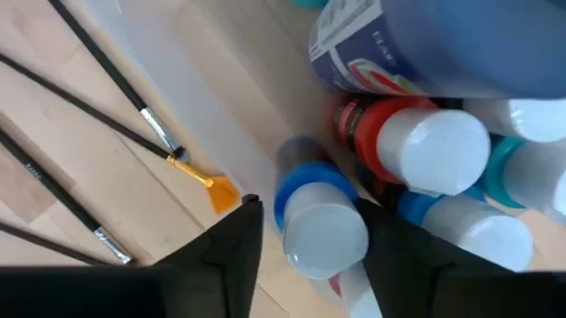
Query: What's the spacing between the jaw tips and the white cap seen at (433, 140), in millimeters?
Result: Roughly 49 millimeters.
